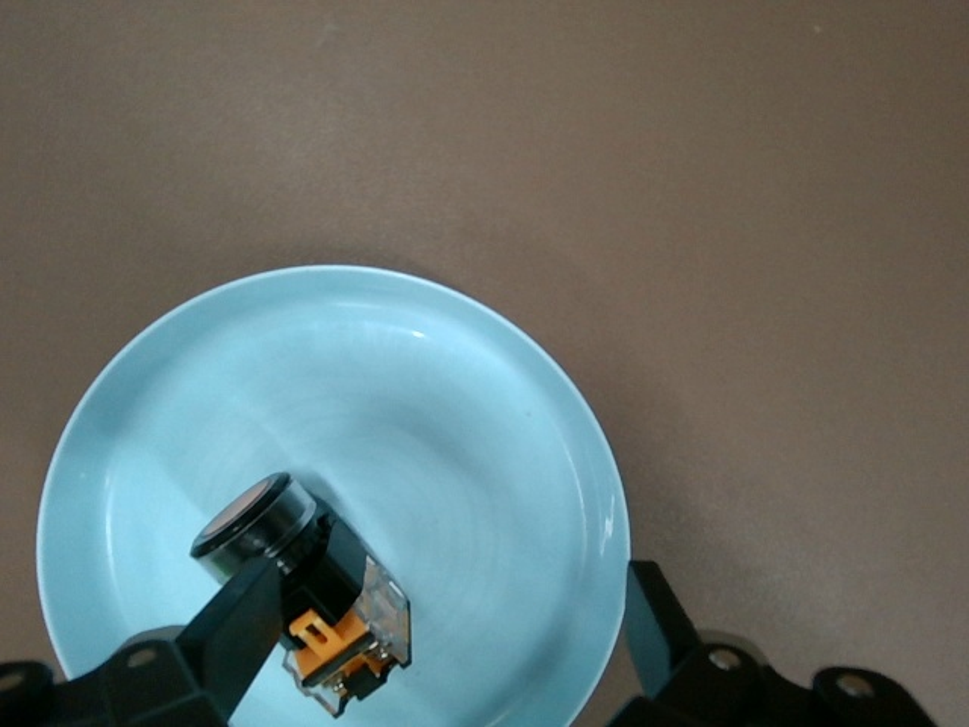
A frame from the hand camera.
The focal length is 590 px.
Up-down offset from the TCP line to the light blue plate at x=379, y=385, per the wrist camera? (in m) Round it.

About 0.05 meters up.

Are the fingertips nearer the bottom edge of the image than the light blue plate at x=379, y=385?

Yes.

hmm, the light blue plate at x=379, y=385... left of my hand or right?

I'd say left.

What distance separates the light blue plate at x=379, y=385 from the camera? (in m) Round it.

The light blue plate at x=379, y=385 sits about 0.20 meters away.

